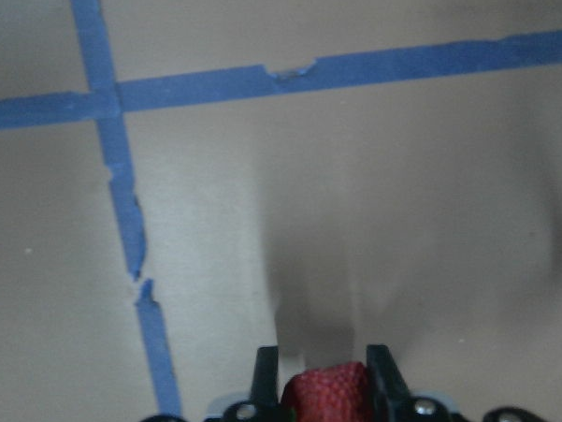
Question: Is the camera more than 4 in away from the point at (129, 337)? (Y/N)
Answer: Y

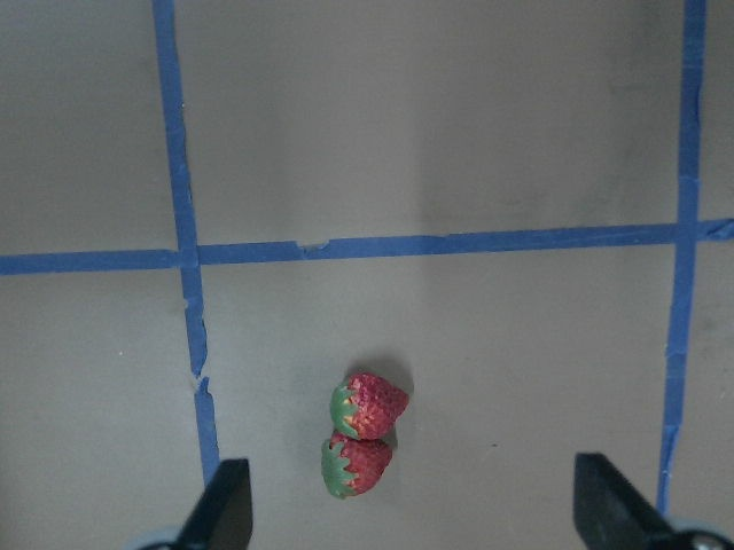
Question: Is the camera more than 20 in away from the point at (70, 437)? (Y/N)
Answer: N

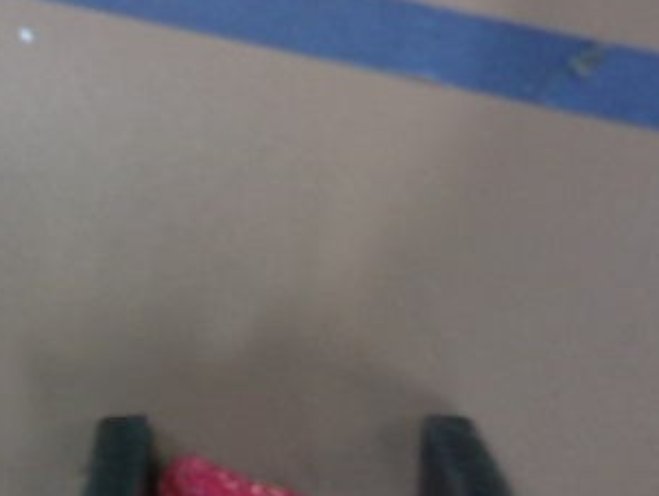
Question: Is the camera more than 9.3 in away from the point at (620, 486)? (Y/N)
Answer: N

